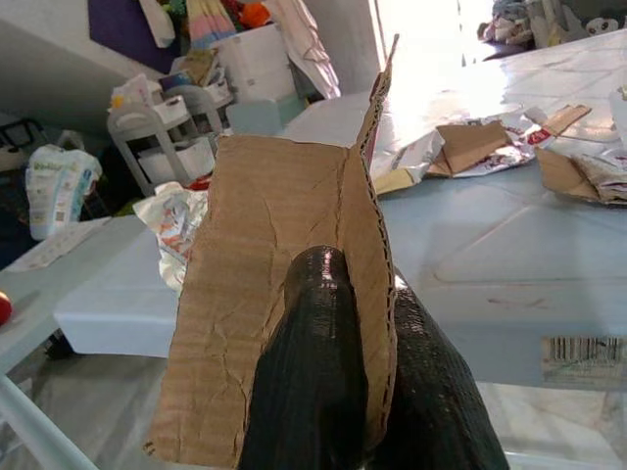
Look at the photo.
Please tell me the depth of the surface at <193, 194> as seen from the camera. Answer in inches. 13.0 inches
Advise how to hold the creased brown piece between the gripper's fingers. Grip gently to avoid crushing it.
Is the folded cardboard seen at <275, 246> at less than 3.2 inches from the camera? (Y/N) N
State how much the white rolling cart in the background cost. Can't tell from the photo.
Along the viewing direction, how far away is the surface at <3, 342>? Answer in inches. 34.9 inches
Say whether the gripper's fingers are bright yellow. No, they're black.
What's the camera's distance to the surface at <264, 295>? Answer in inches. 5.0 inches
